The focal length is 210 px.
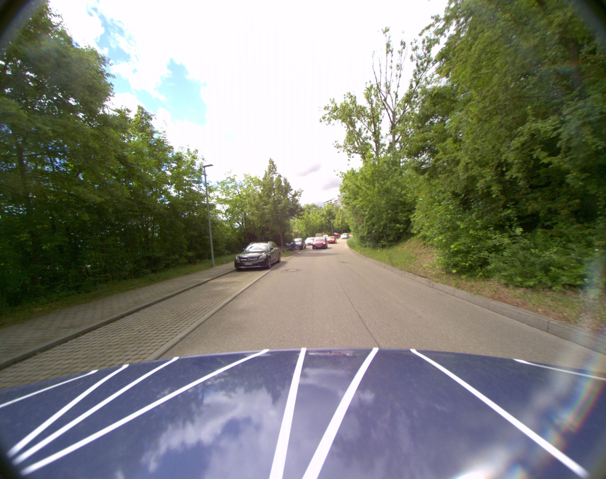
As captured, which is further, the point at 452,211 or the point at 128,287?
the point at 128,287

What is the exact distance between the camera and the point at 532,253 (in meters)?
4.63

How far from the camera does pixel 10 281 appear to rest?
516 centimetres

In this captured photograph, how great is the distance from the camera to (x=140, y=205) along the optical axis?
8.66 m

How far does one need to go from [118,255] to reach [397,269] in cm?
1214

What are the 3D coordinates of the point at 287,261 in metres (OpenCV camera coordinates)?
(-1.23, 1.46, 15.70)

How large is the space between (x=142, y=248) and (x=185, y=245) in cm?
298

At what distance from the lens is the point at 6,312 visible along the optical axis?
17.3ft

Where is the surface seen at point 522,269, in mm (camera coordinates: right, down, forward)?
(4442, 565, 4321)

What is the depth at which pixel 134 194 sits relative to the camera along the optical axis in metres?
7.59

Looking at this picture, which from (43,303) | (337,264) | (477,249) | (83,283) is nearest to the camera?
(477,249)

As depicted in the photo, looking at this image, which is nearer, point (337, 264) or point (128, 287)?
point (128, 287)

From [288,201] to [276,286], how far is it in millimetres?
12450

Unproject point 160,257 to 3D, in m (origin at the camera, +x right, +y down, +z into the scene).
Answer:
(-7.23, 0.76, 10.71)

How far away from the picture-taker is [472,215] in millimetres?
6131

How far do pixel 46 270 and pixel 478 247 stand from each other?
12481 millimetres

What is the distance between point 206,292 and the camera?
23.8 feet

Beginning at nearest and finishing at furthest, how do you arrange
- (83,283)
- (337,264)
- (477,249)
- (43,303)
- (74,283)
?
(477,249) → (43,303) → (74,283) → (83,283) → (337,264)

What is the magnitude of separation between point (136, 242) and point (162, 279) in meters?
1.94

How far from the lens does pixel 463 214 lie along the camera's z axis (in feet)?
22.1

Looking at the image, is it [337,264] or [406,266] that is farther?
[337,264]

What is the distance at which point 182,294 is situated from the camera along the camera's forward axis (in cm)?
681

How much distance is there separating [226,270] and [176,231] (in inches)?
129
